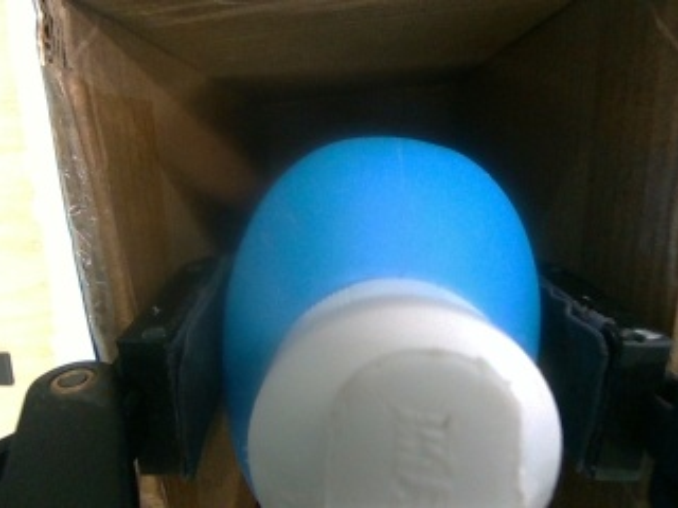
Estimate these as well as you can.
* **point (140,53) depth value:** 79mm.
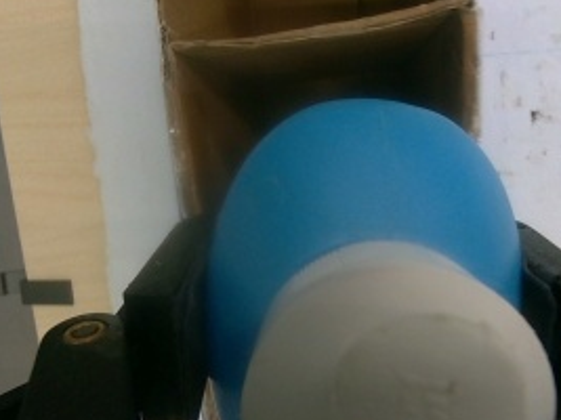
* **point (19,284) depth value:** 385mm.
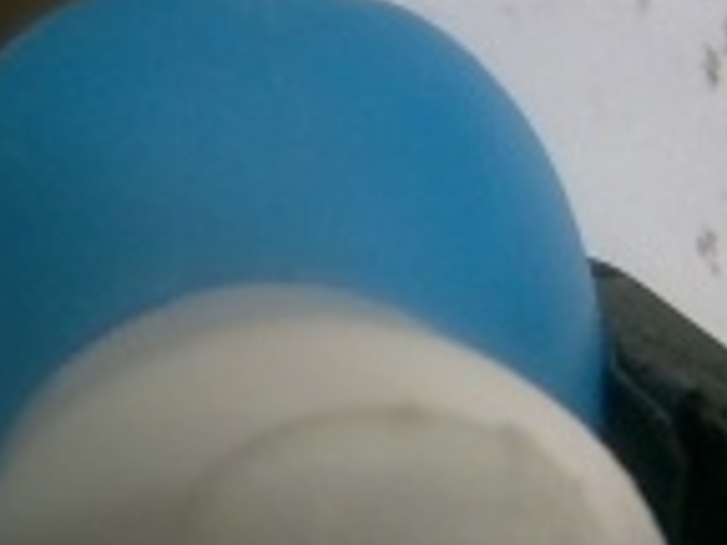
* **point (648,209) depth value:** 468mm.
